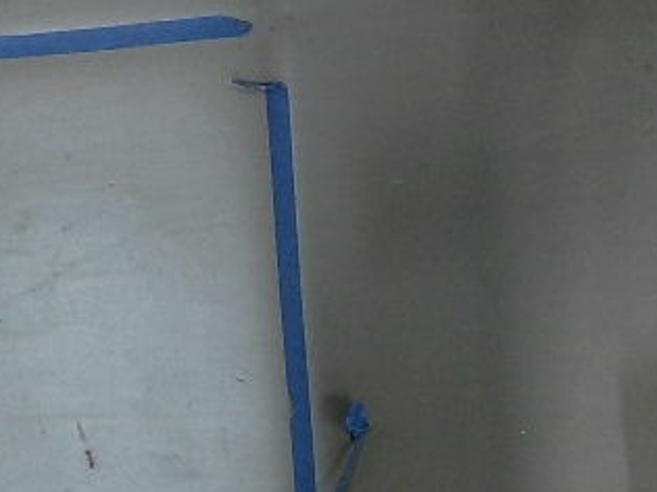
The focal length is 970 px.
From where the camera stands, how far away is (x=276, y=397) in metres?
0.452

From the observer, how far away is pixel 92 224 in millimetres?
437

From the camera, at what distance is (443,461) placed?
18.14 inches

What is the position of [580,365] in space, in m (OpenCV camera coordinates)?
(0.115, 0.055, 0.458)

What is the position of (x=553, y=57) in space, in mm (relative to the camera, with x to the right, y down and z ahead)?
(97, -82, 439)

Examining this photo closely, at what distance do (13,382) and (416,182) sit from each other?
0.210 metres

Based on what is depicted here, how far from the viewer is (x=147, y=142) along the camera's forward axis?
434mm

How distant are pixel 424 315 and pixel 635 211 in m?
0.103

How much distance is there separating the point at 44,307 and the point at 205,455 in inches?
4.08

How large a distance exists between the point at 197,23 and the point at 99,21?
0.044 meters

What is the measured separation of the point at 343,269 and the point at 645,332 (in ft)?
0.461

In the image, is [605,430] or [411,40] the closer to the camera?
[411,40]

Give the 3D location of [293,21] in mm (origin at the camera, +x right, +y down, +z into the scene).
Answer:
(-16, -98, 430)

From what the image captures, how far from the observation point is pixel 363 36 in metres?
0.433

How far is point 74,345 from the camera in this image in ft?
1.457

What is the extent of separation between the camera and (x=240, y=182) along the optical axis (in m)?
0.438

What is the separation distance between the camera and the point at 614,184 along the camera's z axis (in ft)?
1.469

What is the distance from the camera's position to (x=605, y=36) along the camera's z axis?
0.439 meters

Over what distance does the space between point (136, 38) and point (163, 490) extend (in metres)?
0.212
